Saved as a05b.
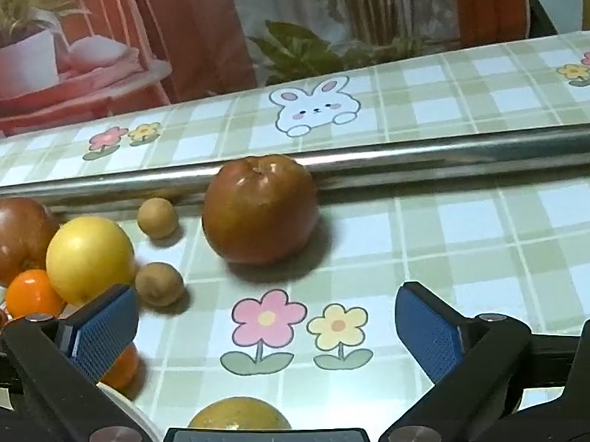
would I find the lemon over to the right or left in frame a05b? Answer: left
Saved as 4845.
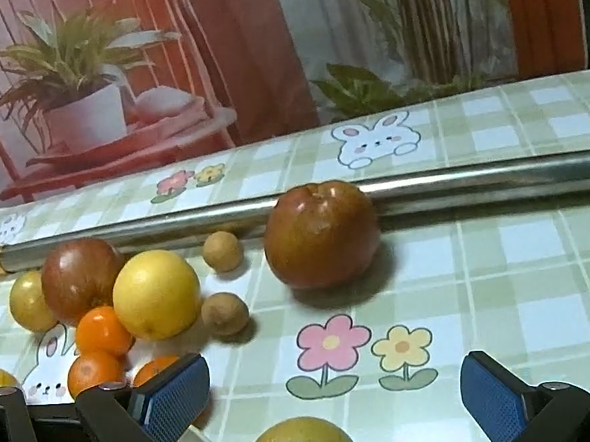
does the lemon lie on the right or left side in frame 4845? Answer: left
